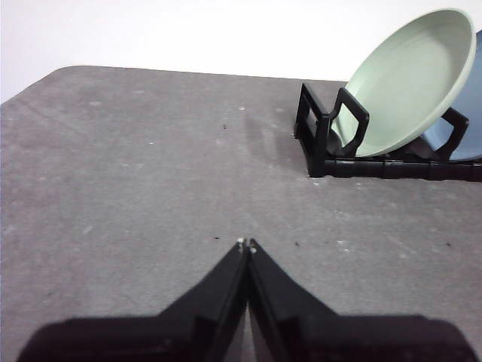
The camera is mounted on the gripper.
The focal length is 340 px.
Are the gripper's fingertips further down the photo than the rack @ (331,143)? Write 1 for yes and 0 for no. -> 1
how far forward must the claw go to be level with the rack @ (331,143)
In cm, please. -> 30.2cm
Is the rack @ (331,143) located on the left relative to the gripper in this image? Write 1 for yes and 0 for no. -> 0
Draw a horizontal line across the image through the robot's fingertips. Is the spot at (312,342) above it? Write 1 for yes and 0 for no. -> 0
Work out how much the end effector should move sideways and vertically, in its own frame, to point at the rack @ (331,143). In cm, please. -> 10.6cm to the right, 3.4cm down
